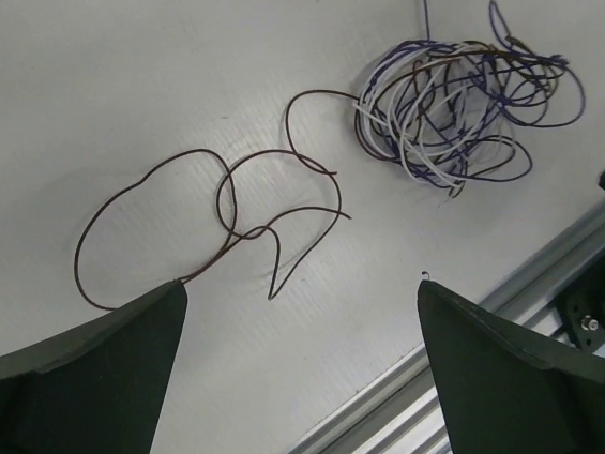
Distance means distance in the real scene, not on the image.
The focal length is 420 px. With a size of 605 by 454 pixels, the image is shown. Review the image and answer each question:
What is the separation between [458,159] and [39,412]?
31.5 centimetres

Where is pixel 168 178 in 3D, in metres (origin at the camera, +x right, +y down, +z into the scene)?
(-0.082, -0.030, 0.259)

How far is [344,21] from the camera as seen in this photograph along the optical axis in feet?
0.93

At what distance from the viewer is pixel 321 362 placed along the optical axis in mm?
307

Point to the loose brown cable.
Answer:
(224, 198)

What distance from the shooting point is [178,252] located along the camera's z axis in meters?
0.27

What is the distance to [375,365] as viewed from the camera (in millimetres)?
322

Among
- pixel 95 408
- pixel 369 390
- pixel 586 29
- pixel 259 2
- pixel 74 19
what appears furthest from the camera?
pixel 586 29

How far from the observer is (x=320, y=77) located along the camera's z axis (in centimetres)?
28.2

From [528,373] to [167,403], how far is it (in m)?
0.26

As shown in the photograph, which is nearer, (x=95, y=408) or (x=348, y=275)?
(x=95, y=408)

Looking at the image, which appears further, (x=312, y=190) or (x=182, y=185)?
(x=312, y=190)

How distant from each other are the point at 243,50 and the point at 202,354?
0.20 m

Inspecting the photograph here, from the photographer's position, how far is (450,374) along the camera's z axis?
11.5cm

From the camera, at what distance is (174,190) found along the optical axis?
0.26 metres

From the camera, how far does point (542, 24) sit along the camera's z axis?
33.3cm

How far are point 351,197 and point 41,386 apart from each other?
0.815 feet

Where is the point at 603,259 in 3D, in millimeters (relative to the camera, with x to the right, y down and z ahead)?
(274, 30, 376)
